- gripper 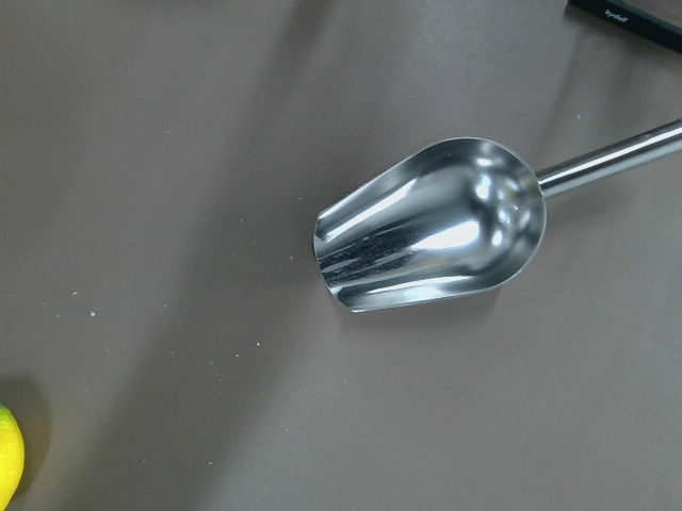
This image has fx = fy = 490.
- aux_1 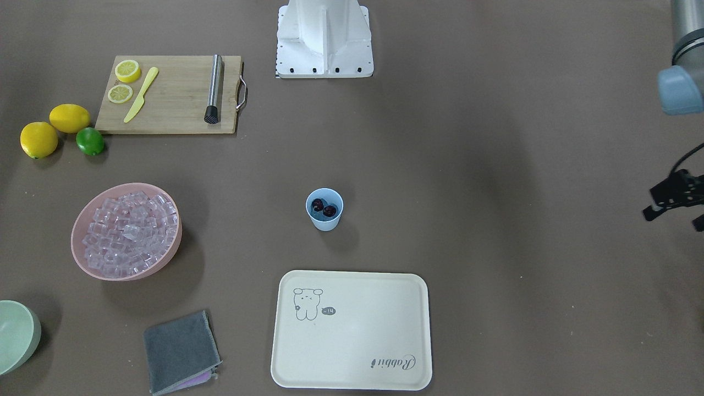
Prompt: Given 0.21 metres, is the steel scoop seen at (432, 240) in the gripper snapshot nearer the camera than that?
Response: No

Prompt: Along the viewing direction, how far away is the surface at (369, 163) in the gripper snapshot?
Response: 0.347 metres

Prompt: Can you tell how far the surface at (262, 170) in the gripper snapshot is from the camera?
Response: 0.347 metres

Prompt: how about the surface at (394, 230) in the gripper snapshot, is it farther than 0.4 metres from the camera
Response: No

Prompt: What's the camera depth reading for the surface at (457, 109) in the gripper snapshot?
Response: 0.348 metres

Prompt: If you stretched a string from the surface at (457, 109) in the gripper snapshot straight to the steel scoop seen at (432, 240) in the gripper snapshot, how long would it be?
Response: 0.101 metres

